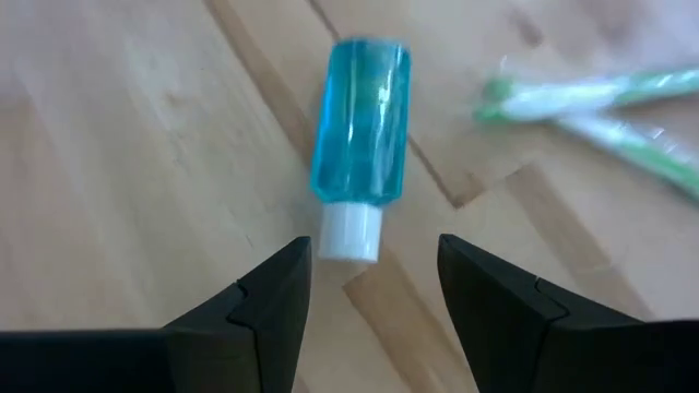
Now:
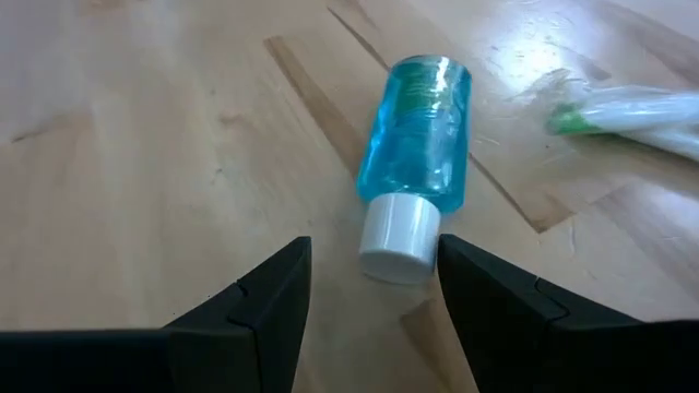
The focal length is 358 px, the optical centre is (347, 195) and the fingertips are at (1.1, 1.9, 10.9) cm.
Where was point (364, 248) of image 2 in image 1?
[325, 250]
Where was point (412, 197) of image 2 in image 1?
[361, 205]
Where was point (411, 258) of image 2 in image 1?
[364, 260]
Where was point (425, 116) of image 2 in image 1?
[372, 122]
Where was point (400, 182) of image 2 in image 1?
[351, 190]
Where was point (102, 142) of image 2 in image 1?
[52, 132]
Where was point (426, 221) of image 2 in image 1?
[372, 226]
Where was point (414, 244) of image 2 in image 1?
[366, 249]
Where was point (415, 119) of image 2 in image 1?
[363, 125]
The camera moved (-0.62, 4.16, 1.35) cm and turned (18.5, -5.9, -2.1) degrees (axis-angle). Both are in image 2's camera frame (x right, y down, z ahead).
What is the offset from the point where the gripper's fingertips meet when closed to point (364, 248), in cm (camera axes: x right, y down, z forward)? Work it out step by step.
Same point in image 1: (325, 250)
Lens distortion: small
Corrected for the turn = (325, 250) rotated by (-18.5, 5.9, 2.1) degrees = (357, 379)
Parallax in y = 379 - 248 = 131 px
Pixels from centre = 379 - 195 = 184 px
Depth = (focal length × move down - pixels from centre × move ahead) / parallax = (358 × 4.16 - 184 × 1.35) / 131 = (1489.28 - 248.4) / 131 = 1240.88 / 131 = 9.5 cm
Right of the camera = (x - centre x) × depth / focal length = (364 - 347) × 9.5 / 358 = 0.5 cm
Down from the camera = (y - centre y) × depth / focal length = (248 - 195) × 9.5 / 358 = 1.4 cm
Offset = (right, down, depth) - fingertips = (0.5, 1.4, 9.5) - (1.1, 1.9, 10.9) = (-0.6, -0.5, -1.4) cm
Is that point where the fingertips would close? yes
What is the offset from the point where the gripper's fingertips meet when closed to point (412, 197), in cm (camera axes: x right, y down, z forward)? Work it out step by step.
Same point in image 1: (361, 205)
Lens distortion: small
Corrected for the turn = (361, 205) rotated by (-18.5, 5.9, 2.1) degrees = (398, 328)
Parallax in y = 328 - 197 = 131 px
Pixels from centre = 328 - 195 = 133 px
Depth = (focal length × move down - pixels from centre × move ahead) / parallax = (358 × 4.16 - 133 × 1.35) / 131 = (1489.28 - 179.55) / 131 = 1309.73 / 131 = 10.0 cm
Right of the camera = (x - centre x) × depth / focal length = (412 - 347) × 10.0 / 358 = 1.8 cm
Down from the camera = (y - centre y) × depth / focal length = (197 - 195) × 10.0 / 358 = 0.1 cm
Offset = (right, down, depth) - fingertips = (1.8, 0.1, 10.0) - (1.1, 1.9, 10.9) = (0.7, -1.8, -0.9) cm
Is that point where the fingertips would close? no
